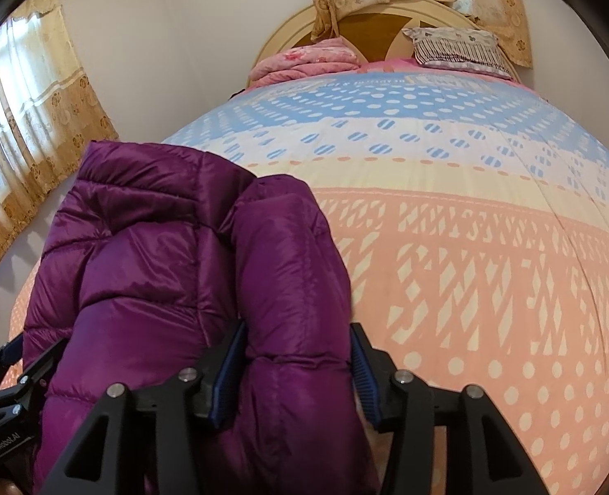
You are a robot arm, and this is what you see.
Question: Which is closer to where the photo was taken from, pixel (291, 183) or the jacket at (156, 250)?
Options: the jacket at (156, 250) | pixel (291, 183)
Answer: the jacket at (156, 250)

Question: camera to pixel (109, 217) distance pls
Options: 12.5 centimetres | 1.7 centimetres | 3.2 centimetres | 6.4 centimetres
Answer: 12.5 centimetres

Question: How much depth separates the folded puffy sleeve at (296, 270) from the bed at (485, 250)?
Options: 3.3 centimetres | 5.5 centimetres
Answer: 5.5 centimetres

